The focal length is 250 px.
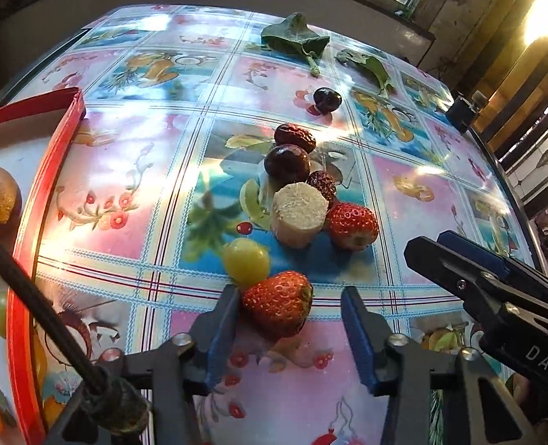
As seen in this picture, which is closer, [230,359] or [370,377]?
[370,377]

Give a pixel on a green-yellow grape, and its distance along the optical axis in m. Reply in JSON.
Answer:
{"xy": [246, 261], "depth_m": 0.119}

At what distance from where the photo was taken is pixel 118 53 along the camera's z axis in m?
0.225

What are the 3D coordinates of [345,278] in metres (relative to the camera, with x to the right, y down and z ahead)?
(0.042, 0.033, 0.144)

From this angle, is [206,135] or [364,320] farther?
[206,135]

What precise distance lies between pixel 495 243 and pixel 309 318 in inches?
10.01

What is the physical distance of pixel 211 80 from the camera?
22.1 centimetres

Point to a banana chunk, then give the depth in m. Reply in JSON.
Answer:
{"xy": [297, 215], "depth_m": 0.134}

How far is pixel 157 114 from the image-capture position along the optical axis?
179 millimetres

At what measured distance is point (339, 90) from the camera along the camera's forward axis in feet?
0.901

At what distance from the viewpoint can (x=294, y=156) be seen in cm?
15.5

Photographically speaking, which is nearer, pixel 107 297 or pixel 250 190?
pixel 107 297

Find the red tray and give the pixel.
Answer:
(44, 179)

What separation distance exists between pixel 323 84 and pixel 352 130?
0.299 feet

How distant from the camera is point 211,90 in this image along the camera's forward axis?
0.211 meters

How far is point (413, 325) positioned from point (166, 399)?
0.150 metres

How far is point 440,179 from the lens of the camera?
233 mm

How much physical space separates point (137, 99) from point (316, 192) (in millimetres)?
181

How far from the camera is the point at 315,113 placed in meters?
0.227

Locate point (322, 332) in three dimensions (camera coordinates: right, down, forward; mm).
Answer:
(25, 59, 124)
